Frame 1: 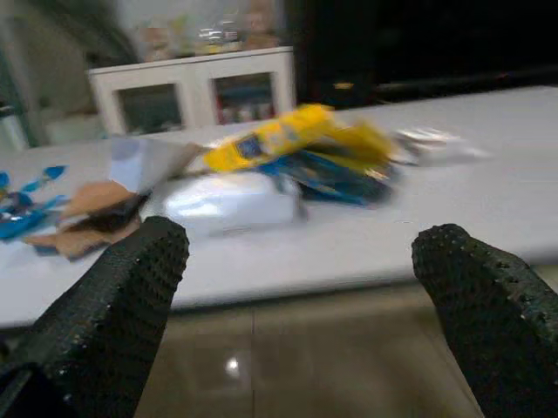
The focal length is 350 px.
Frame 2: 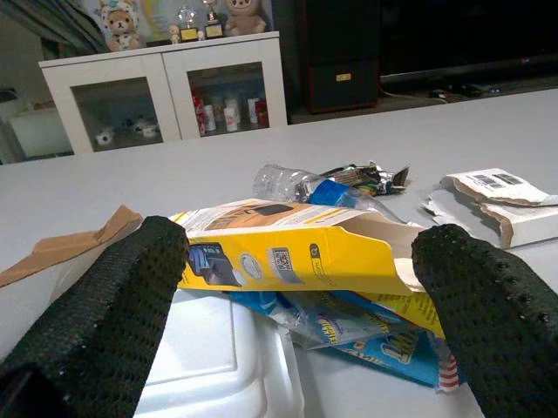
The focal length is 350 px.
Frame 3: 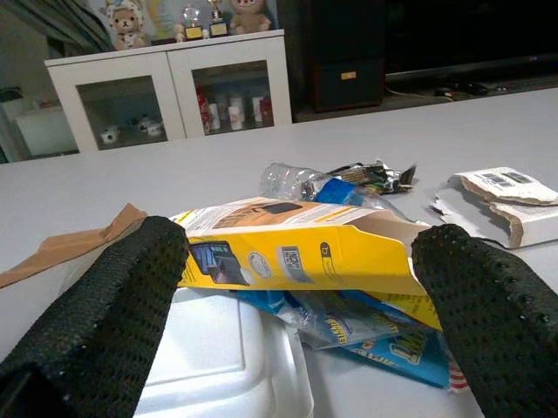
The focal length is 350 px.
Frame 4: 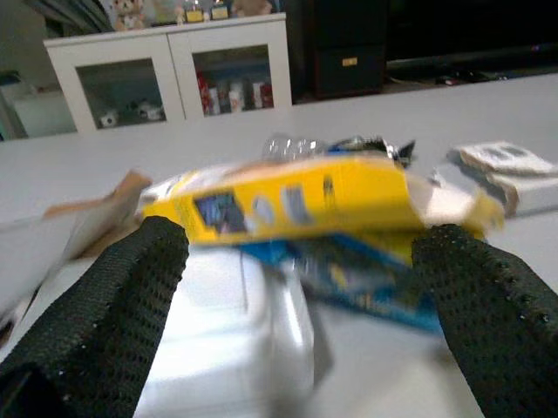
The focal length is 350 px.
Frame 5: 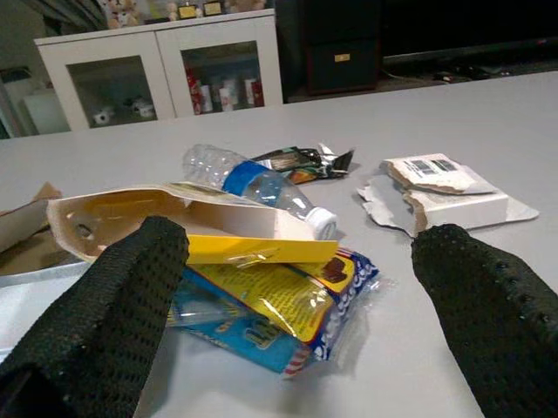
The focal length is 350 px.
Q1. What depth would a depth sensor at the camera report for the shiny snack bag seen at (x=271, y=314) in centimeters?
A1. 16.0

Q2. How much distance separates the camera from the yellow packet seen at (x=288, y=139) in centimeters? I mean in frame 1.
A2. 33.9

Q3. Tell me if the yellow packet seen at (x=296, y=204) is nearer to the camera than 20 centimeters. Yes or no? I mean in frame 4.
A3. yes

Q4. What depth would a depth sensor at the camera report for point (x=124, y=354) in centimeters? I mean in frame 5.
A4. 6.6

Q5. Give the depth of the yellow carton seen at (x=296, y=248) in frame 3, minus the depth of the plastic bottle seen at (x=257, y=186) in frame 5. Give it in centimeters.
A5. -12.9

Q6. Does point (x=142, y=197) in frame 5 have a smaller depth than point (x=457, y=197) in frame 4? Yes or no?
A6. no

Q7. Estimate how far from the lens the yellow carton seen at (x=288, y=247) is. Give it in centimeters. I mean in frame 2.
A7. 14.0

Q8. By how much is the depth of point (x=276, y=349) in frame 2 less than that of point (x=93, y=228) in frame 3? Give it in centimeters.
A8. 20.7

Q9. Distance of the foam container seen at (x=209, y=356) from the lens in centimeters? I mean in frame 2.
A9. 17.0

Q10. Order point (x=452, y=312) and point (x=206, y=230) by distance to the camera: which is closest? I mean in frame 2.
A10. point (x=452, y=312)

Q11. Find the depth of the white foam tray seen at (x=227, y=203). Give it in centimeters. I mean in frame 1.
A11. 33.6

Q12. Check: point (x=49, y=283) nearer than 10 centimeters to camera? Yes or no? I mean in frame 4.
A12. no

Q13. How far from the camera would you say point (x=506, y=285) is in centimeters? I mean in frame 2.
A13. 6.7

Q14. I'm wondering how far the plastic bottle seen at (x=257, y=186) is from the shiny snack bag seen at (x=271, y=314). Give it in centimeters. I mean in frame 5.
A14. 12.7

